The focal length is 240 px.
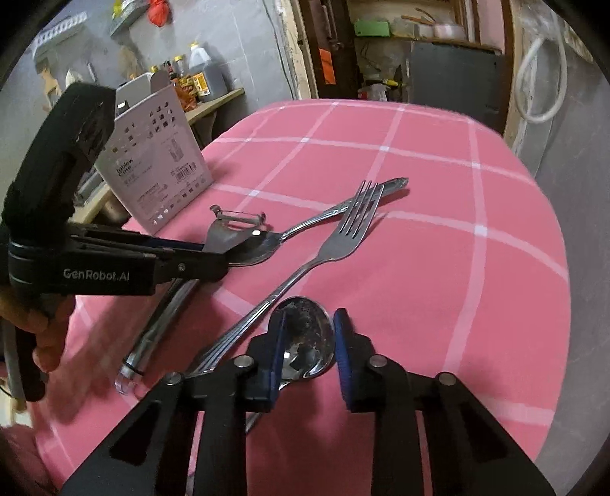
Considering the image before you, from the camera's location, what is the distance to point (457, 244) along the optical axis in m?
0.132

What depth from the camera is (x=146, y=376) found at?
0.123 meters

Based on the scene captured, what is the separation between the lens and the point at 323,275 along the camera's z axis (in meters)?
0.148

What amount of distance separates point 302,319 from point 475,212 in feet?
0.495

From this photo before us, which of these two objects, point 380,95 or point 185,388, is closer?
point 185,388

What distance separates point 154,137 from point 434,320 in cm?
28.1

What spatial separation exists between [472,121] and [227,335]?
1.242 ft

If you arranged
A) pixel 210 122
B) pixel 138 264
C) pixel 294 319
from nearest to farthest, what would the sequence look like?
pixel 138 264
pixel 294 319
pixel 210 122

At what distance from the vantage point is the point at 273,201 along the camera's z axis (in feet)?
0.703

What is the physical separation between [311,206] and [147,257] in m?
0.140

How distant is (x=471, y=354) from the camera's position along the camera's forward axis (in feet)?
0.308

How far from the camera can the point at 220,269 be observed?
16.2cm

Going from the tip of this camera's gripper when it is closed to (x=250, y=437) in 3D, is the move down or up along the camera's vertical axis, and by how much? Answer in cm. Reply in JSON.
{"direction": "down", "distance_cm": 5.9}

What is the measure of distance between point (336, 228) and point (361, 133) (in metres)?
0.164

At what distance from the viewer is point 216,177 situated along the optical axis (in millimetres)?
272

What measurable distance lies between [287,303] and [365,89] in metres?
1.677

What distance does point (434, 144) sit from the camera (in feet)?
0.699

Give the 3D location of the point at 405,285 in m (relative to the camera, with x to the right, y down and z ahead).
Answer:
(0.058, 0.016, 0.128)

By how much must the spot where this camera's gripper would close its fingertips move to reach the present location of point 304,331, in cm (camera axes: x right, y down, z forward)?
(-0.2, 0.1, -1.3)

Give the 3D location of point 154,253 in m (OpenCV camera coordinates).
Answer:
(-0.079, -0.002, 0.104)

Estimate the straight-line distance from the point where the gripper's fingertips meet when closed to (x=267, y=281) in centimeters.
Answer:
4.3

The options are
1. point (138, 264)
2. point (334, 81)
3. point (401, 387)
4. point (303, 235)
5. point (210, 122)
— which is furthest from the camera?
point (334, 81)

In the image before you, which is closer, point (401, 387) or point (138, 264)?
point (401, 387)

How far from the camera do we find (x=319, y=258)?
0.155 m

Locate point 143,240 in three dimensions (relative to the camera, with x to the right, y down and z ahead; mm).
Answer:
(-129, -14, 154)

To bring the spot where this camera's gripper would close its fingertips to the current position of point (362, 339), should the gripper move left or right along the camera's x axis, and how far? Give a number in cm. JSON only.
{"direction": "right", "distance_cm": 2.3}

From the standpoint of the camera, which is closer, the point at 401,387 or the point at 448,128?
the point at 401,387
